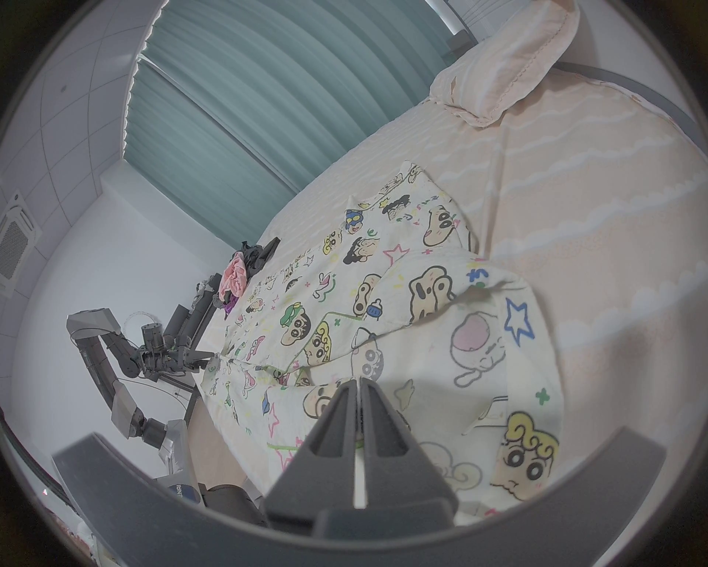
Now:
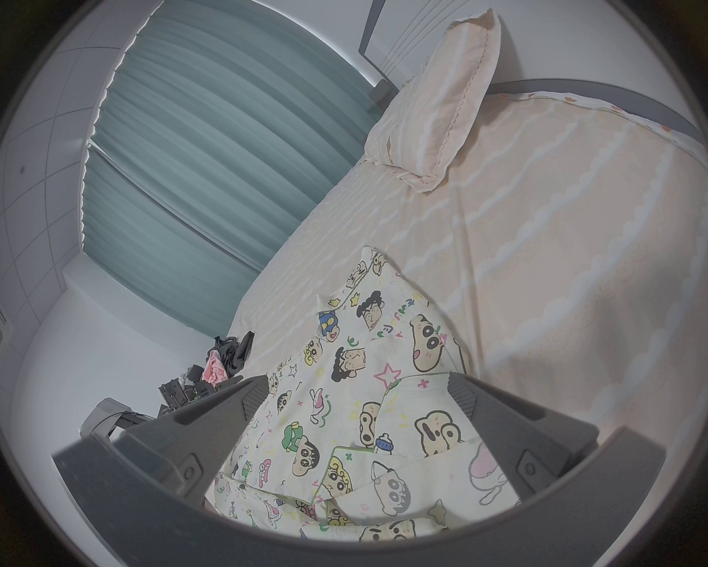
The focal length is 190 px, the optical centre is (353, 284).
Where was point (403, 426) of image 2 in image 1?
[397, 286]
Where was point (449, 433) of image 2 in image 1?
[441, 286]
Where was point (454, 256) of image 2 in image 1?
[486, 174]
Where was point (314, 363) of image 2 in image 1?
[330, 252]
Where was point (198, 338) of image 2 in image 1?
[225, 250]
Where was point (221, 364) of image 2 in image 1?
[243, 264]
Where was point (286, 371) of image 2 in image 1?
[302, 262]
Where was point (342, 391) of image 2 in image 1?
[349, 272]
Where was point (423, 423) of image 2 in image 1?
[417, 283]
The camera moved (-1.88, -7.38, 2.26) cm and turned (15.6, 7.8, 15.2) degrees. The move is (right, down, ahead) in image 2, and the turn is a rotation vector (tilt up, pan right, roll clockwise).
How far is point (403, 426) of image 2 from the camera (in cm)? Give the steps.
Match in image 1: (397, 286)
Lens distortion: too large to triangulate
Depth ≈ 12.3 cm
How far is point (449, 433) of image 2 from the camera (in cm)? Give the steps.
Match in image 1: (441, 286)
Lens distortion: too large to triangulate
Depth ≈ 9.3 cm
